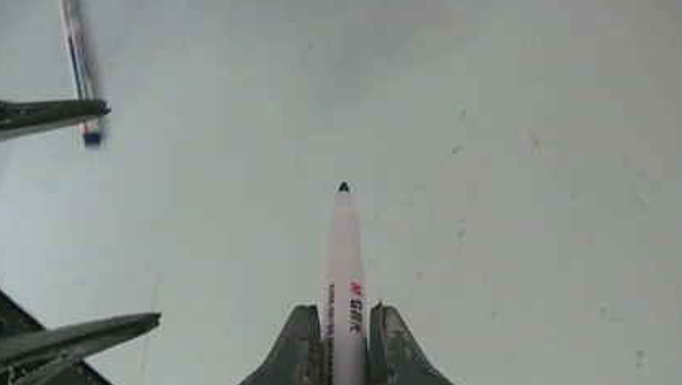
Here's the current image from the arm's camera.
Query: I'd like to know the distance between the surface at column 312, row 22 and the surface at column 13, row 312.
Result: 25.5 centimetres or so.
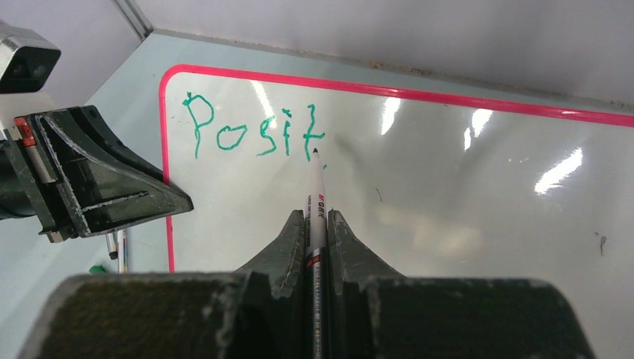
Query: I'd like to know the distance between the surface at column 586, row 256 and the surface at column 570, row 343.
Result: 21.2 centimetres or so.
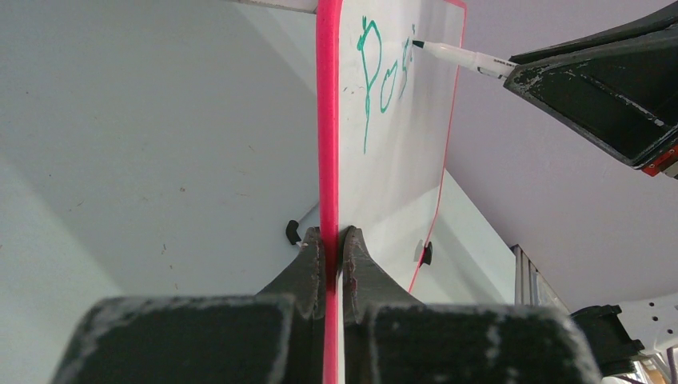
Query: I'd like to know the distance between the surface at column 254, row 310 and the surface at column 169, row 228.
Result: 26.5 centimetres or so.
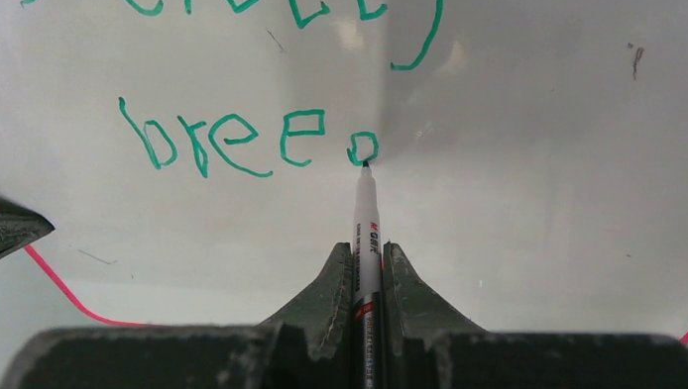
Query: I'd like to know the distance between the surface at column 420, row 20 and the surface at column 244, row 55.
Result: 6.8 centimetres or so.
